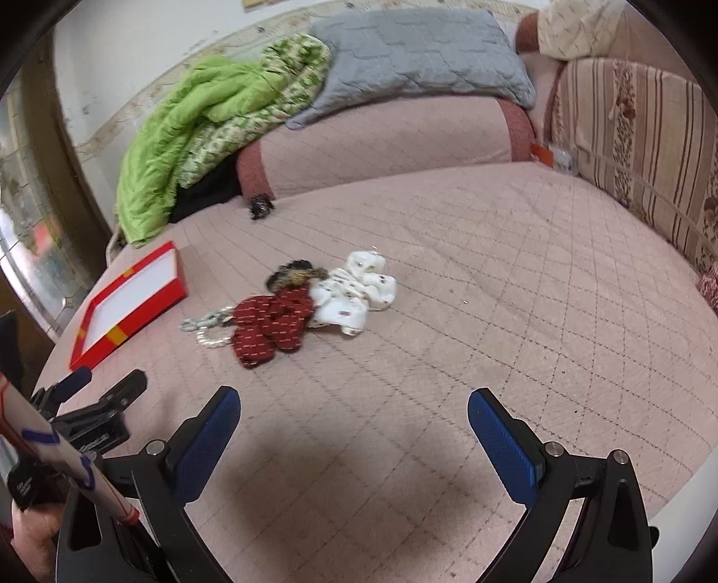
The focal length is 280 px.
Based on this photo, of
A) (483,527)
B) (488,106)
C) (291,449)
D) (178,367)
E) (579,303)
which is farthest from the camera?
(488,106)

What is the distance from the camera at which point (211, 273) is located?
15.86 inches

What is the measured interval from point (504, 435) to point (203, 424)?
0.323ft

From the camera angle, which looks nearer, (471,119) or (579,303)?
(579,303)

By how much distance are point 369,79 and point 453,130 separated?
0.235 m

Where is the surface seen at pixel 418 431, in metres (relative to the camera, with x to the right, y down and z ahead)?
(0.042, 0.081, 0.168)

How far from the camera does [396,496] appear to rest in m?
0.139

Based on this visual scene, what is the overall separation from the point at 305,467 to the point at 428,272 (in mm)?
226

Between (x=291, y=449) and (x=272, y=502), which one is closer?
(x=272, y=502)

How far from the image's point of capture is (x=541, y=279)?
24.3 centimetres

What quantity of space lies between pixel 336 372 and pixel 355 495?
0.101 meters

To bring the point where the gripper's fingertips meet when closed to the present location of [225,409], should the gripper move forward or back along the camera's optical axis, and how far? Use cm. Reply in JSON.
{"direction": "back", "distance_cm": 3.8}

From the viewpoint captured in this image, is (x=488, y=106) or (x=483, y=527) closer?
(x=483, y=527)

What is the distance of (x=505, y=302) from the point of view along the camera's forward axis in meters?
0.235

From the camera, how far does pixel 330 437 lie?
0.581 feet

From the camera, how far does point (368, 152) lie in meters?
0.574

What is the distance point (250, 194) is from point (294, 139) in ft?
0.617

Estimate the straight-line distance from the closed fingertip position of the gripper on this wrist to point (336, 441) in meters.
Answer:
0.071

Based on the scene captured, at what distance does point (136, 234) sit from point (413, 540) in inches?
35.87

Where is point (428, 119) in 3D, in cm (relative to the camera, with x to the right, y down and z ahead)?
(17.7, -45.4, 52.5)

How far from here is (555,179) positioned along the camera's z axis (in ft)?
1.404

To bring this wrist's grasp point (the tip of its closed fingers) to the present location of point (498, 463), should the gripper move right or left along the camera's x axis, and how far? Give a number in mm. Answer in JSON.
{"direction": "right", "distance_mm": 48}

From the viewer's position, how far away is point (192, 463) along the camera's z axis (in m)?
0.063

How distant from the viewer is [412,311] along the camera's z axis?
25.5 cm

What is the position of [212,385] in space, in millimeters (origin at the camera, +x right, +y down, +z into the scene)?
(-136, 72, 232)

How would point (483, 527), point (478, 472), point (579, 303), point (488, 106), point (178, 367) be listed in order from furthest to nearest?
point (488, 106) → point (178, 367) → point (579, 303) → point (478, 472) → point (483, 527)

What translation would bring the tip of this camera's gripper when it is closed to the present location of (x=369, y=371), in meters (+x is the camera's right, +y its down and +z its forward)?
(0.011, 0.013, 0.085)
